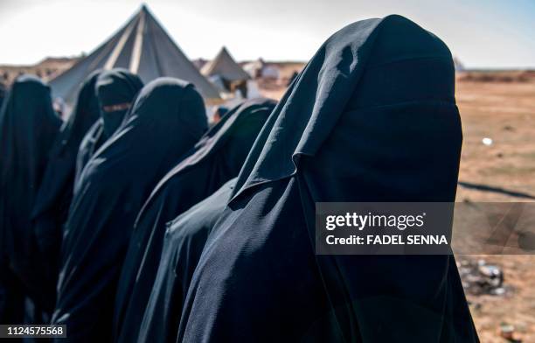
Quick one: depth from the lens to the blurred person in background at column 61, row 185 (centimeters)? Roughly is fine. 271 cm
